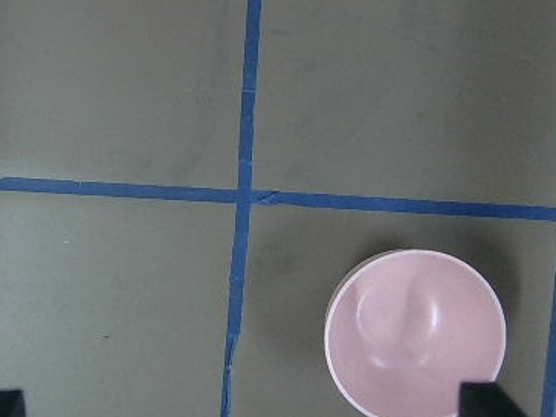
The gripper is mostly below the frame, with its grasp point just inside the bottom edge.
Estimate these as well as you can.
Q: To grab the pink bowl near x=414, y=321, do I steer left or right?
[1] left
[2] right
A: 2
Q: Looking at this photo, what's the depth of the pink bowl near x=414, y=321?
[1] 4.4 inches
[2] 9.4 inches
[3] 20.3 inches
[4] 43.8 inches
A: 3
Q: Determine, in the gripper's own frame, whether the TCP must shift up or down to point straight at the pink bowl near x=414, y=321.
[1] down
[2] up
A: 1
